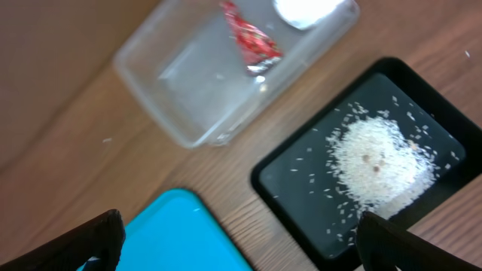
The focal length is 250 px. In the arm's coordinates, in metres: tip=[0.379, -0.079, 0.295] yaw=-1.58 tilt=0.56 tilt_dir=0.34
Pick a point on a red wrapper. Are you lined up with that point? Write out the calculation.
Red wrapper: pixel (261, 53)
Spot straight below the gripper: (280, 174)
Error right in the picture ≈ -0.025 m
Error up in the picture ≈ 0.189 m
Picture right, in the arm's axes = (cos(yaw), sin(yaw)) = (cos(-1.58), sin(-1.58)) = (-0.009, -1.000)
Picture up, in the arm's axes = (-sin(yaw), cos(yaw)) = (1.000, -0.009)
Move = error right × picture right + error up × picture up = -0.025 × (-0.009, -1.000) + 0.189 × (1.000, -0.009) = (0.189, 0.023) m
Goal = tip + move = (0.379, -0.079) + (0.189, 0.023) = (0.568, -0.056) m
Length of the move = √(0.189² + 0.023²) = 0.190 m
Lined up (within 0.02 m)? 0.190 ≥ 0.02, so no
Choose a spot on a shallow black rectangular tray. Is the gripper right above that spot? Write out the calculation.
Shallow black rectangular tray: pixel (457, 126)
Spot straight below the gripper: (280, 174)
Error right in the picture ≈ 0.240 m
Error up in the picture ≈ 0.069 m
Picture right, in the arm's axes = (cos(yaw), sin(yaw)) = (cos(-1.58), sin(-1.58)) = (-0.009, -1.000)
Picture up, in the arm's axes = (-sin(yaw), cos(yaw)) = (1.000, -0.009)
Move = error right × picture right + error up × picture up = 0.240 × (-0.009, -1.000) + 0.069 × (1.000, -0.009) = (0.067, -0.241) m
Goal = tip + move = (0.379, -0.079) + (0.067, -0.241) = (0.446, -0.320) m
Length of the move = √(0.067² + (-0.241)²) = 0.250 m
Lined up (within 0.02 m)? 0.250 ≥ 0.02, so no
